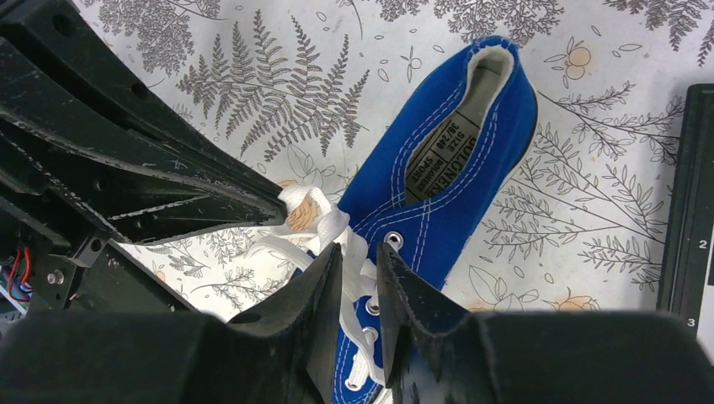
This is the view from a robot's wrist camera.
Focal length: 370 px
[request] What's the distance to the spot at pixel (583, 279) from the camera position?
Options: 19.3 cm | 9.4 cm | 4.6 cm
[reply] 19.3 cm
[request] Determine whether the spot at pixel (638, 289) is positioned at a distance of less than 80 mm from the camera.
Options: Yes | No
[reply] No
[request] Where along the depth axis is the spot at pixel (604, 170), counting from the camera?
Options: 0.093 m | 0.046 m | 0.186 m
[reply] 0.186 m
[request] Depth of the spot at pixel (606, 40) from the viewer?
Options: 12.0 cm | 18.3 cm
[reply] 18.3 cm
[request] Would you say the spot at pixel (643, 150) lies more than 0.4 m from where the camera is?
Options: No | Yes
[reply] No
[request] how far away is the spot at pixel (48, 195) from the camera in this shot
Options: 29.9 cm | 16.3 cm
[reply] 16.3 cm
